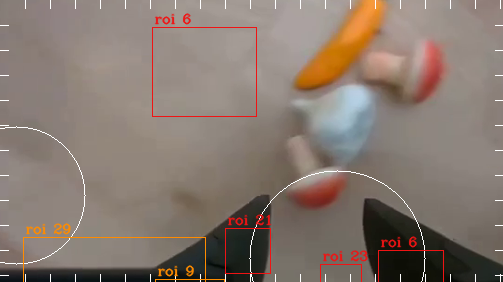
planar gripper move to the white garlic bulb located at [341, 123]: Right: 10 millimetres; up: 25 millimetres.
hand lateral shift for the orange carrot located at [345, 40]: Right: 15 millimetres.
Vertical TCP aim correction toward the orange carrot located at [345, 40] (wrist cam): Up.
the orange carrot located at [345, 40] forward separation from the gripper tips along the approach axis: 53 millimetres.
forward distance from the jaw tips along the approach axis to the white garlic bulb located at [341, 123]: 24 millimetres.
